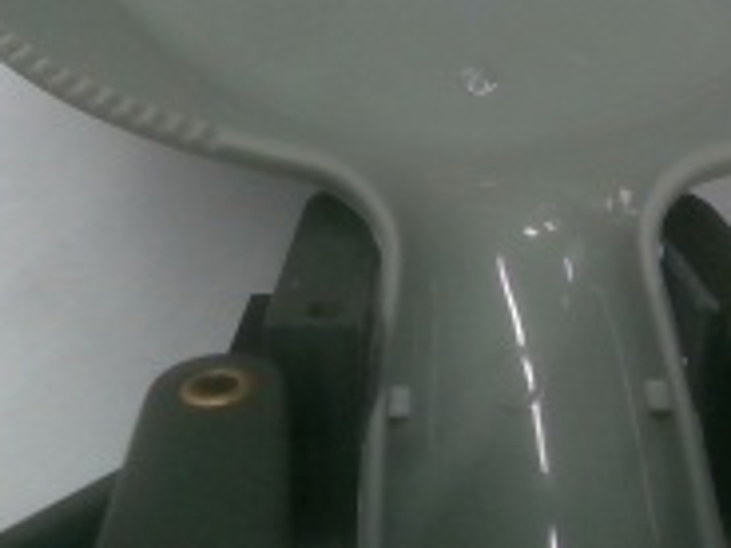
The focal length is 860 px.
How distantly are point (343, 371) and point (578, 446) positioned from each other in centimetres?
2.1

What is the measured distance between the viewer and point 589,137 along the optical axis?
106mm

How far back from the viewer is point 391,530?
75 mm

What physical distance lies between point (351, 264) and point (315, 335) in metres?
0.01

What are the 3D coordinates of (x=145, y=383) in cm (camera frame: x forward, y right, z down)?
(14.5, -3.6, 1.7)

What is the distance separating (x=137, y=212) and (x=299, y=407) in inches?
3.59

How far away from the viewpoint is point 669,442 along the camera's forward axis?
73 millimetres

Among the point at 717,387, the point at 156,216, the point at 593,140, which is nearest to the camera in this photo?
the point at 717,387

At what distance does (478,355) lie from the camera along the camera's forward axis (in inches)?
3.16

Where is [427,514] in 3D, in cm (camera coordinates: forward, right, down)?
(7.5, 0.5, 2.0)

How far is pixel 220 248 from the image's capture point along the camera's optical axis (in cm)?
15.2

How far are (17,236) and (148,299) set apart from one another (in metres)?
0.03

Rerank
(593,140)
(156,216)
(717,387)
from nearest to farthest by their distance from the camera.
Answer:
(717,387)
(593,140)
(156,216)

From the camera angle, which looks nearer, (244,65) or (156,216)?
(244,65)

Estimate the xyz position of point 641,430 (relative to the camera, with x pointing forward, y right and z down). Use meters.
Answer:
(0.074, 0.024, 0.013)

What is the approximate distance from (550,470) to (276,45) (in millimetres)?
72

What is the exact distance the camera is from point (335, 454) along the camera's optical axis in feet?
0.25

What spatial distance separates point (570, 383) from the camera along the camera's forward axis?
0.253 ft

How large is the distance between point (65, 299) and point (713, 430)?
112mm

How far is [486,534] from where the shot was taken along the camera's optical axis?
0.07 m

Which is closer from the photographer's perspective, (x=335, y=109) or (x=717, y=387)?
(x=717, y=387)

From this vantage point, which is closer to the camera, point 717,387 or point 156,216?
point 717,387

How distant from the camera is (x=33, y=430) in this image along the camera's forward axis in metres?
0.14
